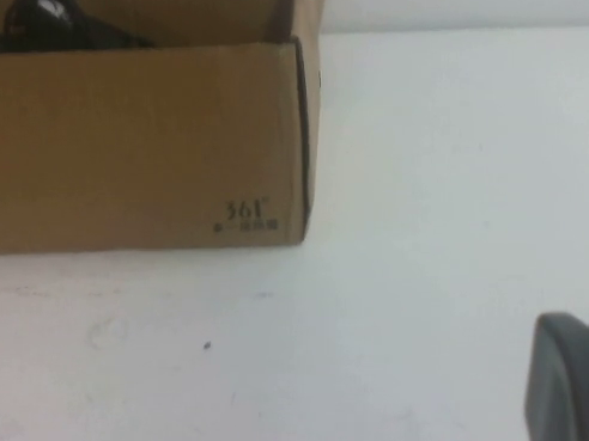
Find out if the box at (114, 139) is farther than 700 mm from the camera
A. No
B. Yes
A
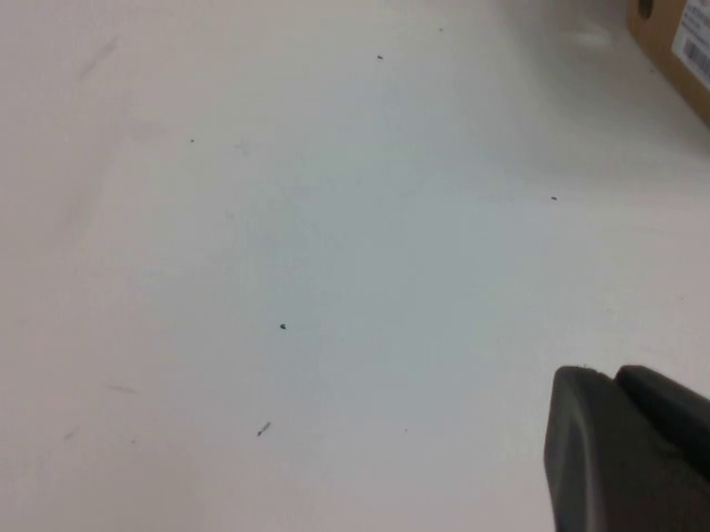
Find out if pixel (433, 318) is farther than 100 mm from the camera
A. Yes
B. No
A
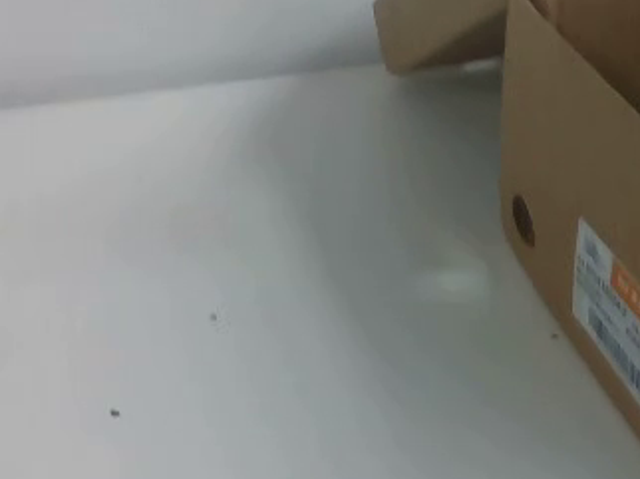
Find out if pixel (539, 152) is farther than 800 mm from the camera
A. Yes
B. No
B
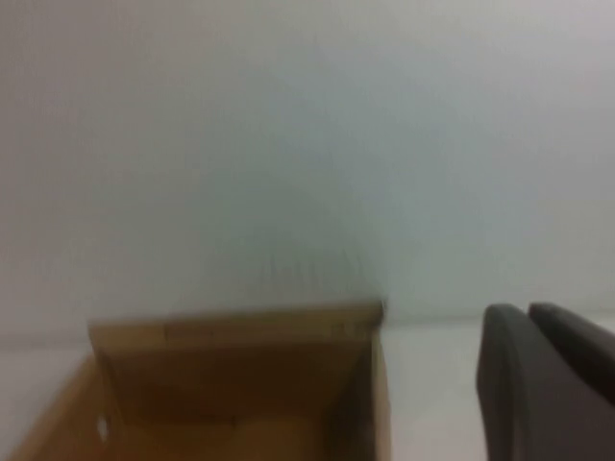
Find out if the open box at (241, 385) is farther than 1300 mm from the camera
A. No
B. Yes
A
